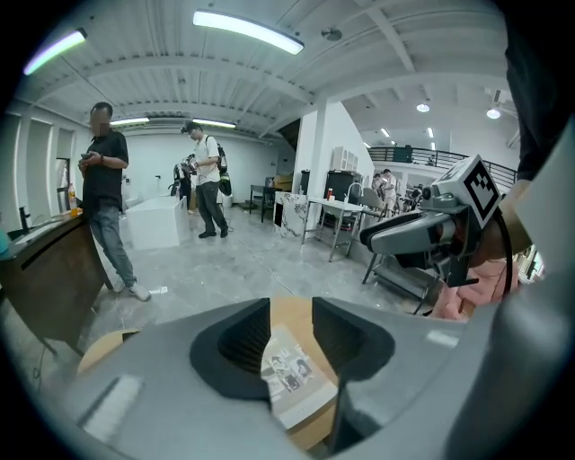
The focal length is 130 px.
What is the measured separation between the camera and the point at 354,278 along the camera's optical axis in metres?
1.514

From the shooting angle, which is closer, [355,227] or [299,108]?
[355,227]

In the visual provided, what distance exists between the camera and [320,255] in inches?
77.86

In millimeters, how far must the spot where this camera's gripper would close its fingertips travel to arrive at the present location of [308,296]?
1209

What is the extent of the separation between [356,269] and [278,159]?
203.18 inches

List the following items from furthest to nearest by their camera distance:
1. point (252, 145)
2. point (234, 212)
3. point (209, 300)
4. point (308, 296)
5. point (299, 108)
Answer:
point (252, 145) > point (234, 212) > point (299, 108) > point (308, 296) > point (209, 300)

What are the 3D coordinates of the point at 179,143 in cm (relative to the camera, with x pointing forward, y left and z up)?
(313.5, 357.4, 289.4)

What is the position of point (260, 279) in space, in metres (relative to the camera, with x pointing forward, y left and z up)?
(1.322, 0.298, -0.482)

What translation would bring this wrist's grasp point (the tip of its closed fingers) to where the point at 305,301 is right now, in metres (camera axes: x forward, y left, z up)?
(0.459, -0.059, -0.256)

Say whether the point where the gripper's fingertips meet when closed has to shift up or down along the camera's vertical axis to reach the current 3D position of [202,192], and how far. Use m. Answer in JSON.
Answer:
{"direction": "up", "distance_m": 0.665}

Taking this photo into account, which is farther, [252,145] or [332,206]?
[252,145]

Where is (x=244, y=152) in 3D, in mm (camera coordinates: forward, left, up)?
(4393, 1667, 2968)

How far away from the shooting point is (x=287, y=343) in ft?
1.130

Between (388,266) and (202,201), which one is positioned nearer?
(388,266)

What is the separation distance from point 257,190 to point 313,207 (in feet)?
5.467

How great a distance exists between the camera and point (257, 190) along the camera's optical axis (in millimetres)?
3338

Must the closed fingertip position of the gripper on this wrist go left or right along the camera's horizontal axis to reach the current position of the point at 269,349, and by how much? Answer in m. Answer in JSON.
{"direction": "left", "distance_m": 0.067}

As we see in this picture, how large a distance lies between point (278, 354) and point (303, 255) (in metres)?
1.618

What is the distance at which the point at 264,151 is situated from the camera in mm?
4765

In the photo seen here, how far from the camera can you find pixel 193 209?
3665 mm

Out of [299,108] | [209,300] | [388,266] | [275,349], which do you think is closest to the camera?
[275,349]

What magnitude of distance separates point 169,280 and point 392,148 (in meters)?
9.225

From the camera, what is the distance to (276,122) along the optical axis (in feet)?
10.270

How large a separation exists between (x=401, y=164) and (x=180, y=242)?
8575mm

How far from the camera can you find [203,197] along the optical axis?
1845 mm

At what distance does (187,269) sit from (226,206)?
3.706m

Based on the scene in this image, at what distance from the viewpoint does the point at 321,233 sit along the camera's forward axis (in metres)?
2.183
